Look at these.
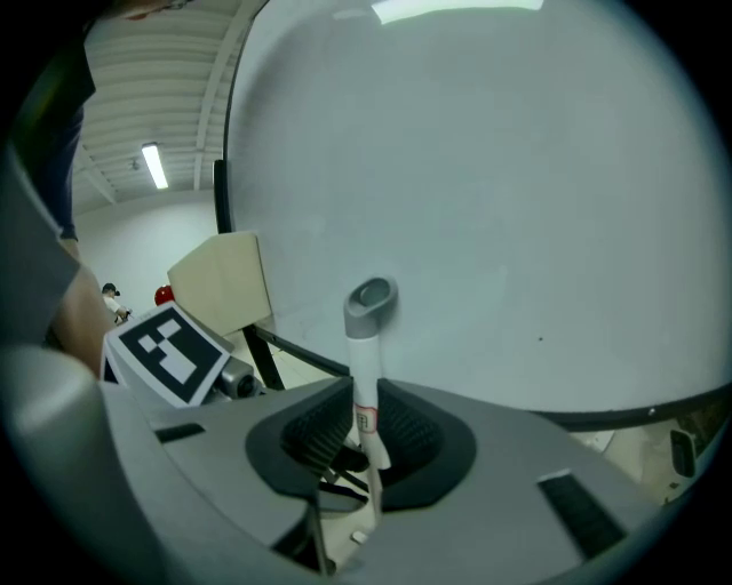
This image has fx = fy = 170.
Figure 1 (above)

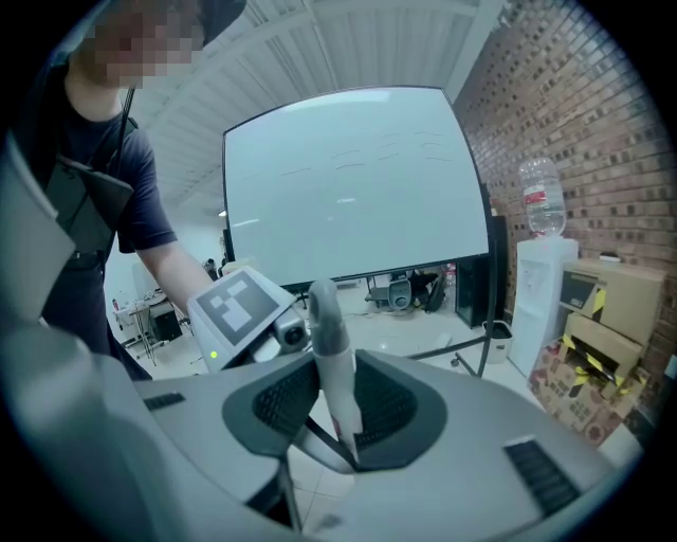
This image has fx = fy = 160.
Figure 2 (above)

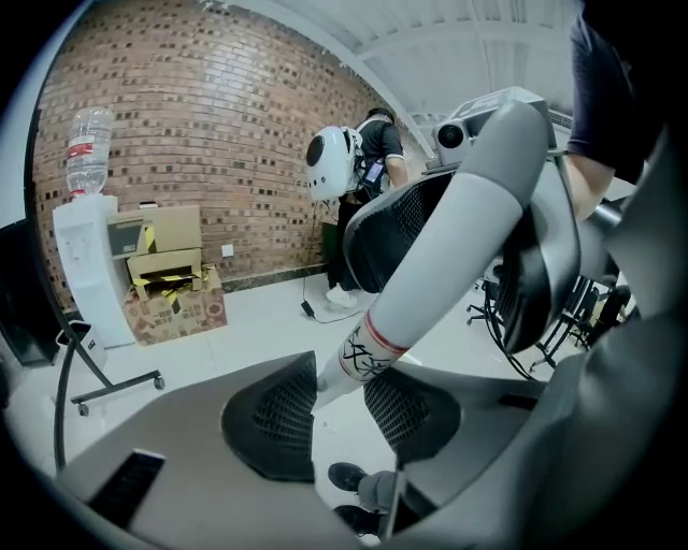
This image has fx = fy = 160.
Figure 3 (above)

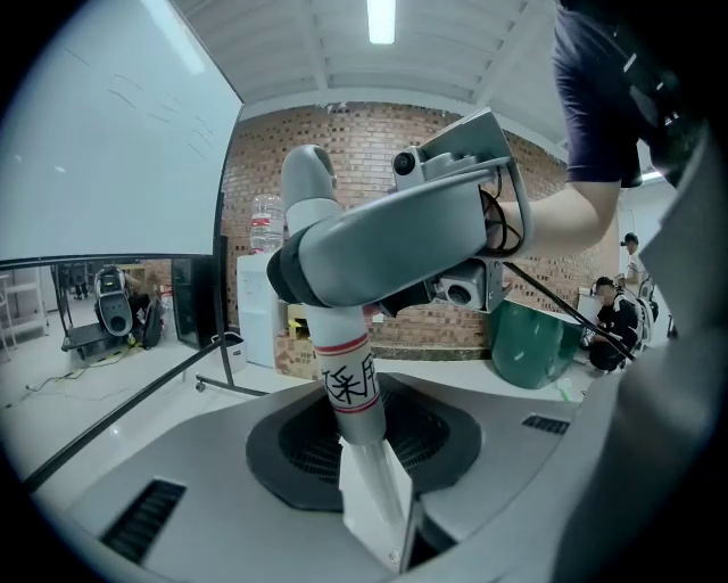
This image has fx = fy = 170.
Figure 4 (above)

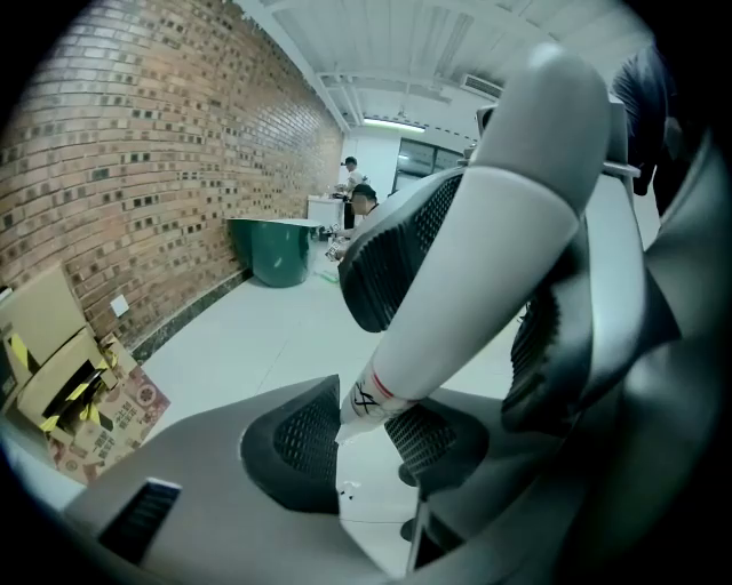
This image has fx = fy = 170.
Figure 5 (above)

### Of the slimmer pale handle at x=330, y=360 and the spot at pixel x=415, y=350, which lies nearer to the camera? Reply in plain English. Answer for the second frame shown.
Between the slimmer pale handle at x=330, y=360 and the spot at pixel x=415, y=350, the lens is nearest to the slimmer pale handle at x=330, y=360.

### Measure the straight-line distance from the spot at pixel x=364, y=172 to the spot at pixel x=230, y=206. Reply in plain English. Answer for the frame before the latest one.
The 3D distance between the spot at pixel x=364, y=172 and the spot at pixel x=230, y=206 comes to 133.6 centimeters.

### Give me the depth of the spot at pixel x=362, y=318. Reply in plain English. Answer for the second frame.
Seen from the camera, the spot at pixel x=362, y=318 lies at a depth of 200.7 centimeters.

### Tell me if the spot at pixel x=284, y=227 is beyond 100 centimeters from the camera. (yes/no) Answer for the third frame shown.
yes

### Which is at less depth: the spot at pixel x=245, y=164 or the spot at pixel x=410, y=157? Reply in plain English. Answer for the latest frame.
The nearer to the camera, of the spot at pixel x=245, y=164 and the spot at pixel x=410, y=157, is the spot at pixel x=245, y=164.

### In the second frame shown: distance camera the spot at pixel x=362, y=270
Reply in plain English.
The distance from the camera to the spot at pixel x=362, y=270 is 62.0 centimeters.

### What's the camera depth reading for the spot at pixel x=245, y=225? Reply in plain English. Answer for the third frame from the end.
The distance from the camera to the spot at pixel x=245, y=225 comes out to 117.0 centimeters.

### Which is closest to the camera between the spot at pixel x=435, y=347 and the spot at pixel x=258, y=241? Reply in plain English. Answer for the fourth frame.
Looking at the spot at pixel x=435, y=347 and the spot at pixel x=258, y=241, the camera sits closer to the spot at pixel x=258, y=241.

